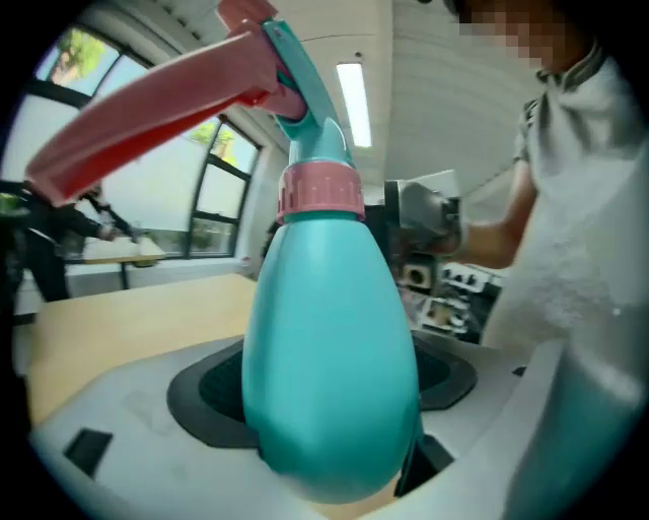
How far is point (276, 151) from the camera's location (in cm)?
252.8

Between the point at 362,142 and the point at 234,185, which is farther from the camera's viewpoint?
the point at 234,185

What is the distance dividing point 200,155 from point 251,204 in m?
1.188

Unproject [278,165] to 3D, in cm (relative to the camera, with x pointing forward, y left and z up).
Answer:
(272.4, 98.3, 190.2)

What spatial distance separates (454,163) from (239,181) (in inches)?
142.83

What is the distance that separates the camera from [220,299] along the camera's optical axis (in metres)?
0.592

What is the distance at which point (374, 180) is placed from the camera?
2991 millimetres

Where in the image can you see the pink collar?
[320, 191]

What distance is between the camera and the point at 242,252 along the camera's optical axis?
2.705m

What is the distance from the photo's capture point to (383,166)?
8.662ft

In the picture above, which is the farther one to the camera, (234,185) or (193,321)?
(234,185)

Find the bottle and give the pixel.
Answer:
(330, 354)

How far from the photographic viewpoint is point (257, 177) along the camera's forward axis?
2498 mm

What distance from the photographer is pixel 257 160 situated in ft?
8.109

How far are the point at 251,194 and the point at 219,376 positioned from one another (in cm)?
307.9

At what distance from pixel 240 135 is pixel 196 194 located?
1257mm

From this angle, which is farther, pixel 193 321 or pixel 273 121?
pixel 273 121

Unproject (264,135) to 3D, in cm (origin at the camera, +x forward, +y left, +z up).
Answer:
(208.6, 107.6, 211.6)

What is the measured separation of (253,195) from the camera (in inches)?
100.22
